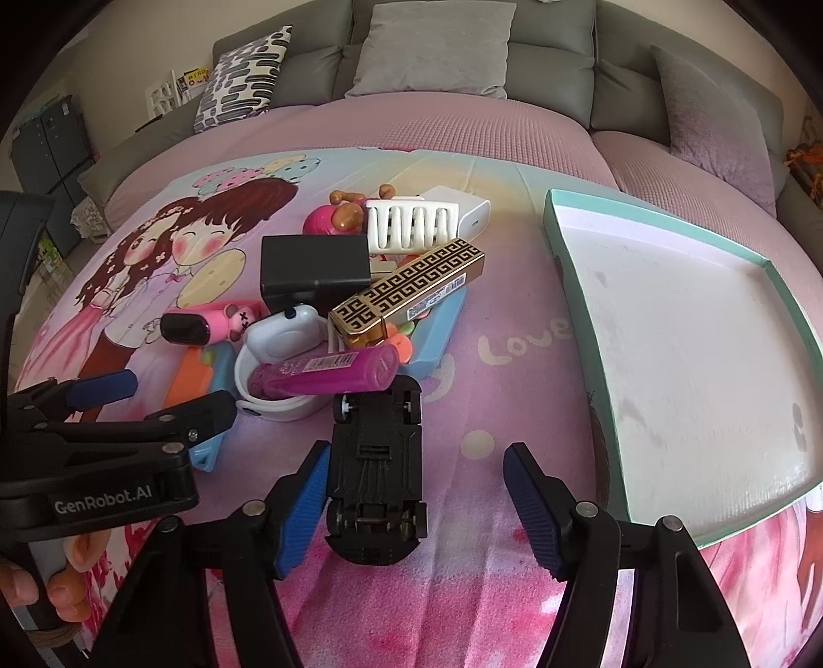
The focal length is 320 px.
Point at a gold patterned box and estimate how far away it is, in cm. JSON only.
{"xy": [406, 292], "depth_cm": 13.7}
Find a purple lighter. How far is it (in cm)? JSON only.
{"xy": [323, 377], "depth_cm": 11.7}
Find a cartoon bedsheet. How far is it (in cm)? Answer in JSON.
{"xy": [515, 411], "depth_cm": 13.7}
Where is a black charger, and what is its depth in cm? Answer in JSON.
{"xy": [314, 270], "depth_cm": 12.8}
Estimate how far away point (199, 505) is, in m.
0.114
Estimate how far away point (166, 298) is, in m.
0.198
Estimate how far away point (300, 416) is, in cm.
13.6
